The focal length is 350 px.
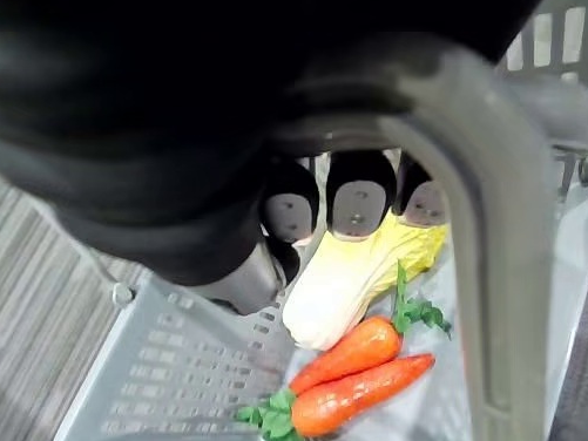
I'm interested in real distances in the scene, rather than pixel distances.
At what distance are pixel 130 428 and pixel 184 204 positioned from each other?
296 millimetres

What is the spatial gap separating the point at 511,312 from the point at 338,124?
0.045 m

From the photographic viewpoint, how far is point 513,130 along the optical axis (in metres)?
0.054

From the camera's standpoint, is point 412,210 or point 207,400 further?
point 207,400

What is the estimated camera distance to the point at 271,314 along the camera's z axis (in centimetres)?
37.7

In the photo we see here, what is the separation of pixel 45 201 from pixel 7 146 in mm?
13

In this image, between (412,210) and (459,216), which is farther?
(412,210)

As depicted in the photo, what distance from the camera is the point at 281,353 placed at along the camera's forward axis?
1.282 feet

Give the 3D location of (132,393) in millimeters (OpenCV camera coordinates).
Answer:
(-133, 143, 277)

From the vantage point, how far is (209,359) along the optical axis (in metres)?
0.330

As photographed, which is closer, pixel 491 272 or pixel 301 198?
pixel 491 272

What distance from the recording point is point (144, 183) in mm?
62

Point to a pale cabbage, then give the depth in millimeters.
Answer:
[359,275], 350 millimeters

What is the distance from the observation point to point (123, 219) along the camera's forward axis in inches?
2.72

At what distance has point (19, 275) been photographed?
3.343 feet

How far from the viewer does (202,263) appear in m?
0.081

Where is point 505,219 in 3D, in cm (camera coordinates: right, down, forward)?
(3.3, 0.0, 5.7)

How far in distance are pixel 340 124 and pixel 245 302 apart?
0.199 feet
